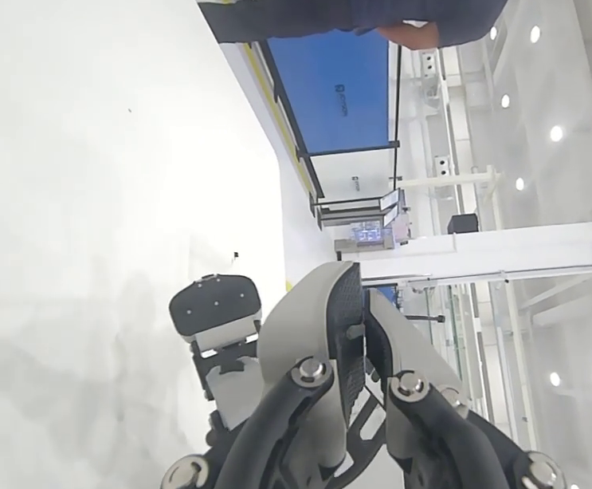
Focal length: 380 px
Question: What depth does the camera see point (189,361) at? No need to be exact. Spell it out.
Answer: Thirty-five centimetres.

Question: Can you tell me whether point (535,396) or point (478,297) is closer to the camera?
Answer: Point (535,396).

Question: What's the z-distance of point (448,114) from the camera? No need to be exact. Spell it out.
Answer: Five hundred centimetres.

